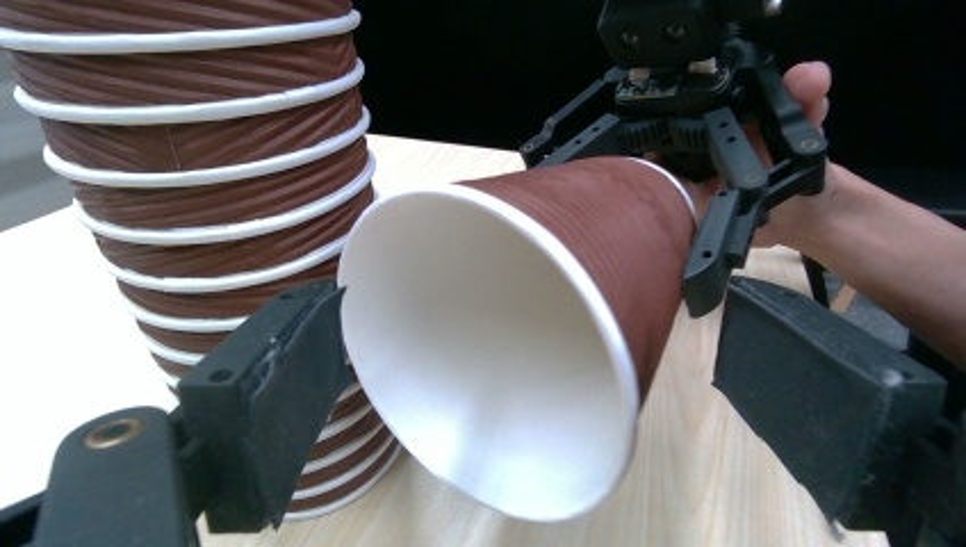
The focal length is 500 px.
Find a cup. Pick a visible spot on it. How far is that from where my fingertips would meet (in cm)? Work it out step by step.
Where the fingertips would meet: pixel (525, 306), depth ≈ 11.4 cm
Cup: pixel (481, 379), depth ≈ 13.6 cm
Forward = object depth - fingertip depth = 13.6 - 11.4 = 2.2 cm
Right of the fingertips ≈ -1.0 cm
Down from the fingertips ≈ 2.1 cm
Straight-line distance = √(forward² + right² + down²) = √(2.2² + (-1.0)² + 2.1²) = 3.2 cm
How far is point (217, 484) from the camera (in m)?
0.068
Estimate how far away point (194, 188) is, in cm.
12.1
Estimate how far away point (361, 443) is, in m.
0.194
